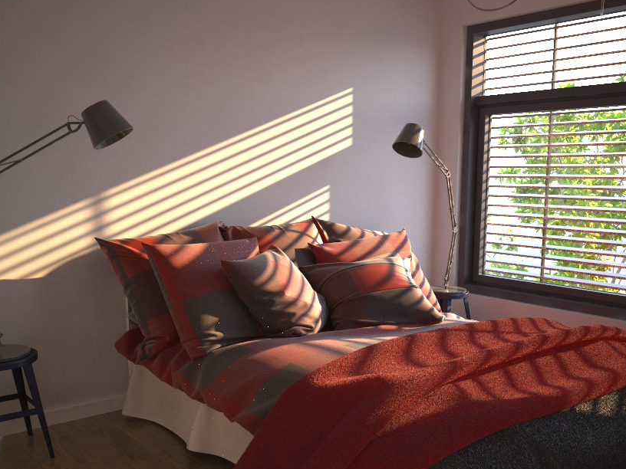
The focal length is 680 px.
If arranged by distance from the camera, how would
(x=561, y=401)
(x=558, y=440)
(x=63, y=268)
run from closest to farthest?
1. (x=558, y=440)
2. (x=561, y=401)
3. (x=63, y=268)

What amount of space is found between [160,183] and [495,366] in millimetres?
2113

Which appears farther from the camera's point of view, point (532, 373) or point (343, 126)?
point (343, 126)

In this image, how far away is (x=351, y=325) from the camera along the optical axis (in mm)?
3415

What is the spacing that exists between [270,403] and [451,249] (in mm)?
2508

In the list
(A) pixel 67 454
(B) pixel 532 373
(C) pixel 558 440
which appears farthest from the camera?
(A) pixel 67 454

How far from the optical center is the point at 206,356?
10.1 ft

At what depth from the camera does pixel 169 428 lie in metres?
3.39

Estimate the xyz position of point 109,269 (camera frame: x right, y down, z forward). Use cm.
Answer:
(-109, 19, 365)

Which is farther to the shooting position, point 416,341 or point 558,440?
point 416,341

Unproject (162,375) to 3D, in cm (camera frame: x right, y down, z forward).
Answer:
(-72, 67, 319)

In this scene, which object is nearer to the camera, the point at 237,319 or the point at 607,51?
the point at 237,319

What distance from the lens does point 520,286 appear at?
482 cm

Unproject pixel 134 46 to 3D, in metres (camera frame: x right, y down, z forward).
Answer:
(-0.94, -0.98, 3.67)

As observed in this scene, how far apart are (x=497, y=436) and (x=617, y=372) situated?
0.83m

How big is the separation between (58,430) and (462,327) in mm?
2097

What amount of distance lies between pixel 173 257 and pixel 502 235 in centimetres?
269

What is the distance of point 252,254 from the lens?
3677 mm

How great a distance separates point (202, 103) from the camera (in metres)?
3.93

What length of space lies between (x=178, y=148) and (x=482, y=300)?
246cm

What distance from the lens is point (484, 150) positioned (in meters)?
5.04

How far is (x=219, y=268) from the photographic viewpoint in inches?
132

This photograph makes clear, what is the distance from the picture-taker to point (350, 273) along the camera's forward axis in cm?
365
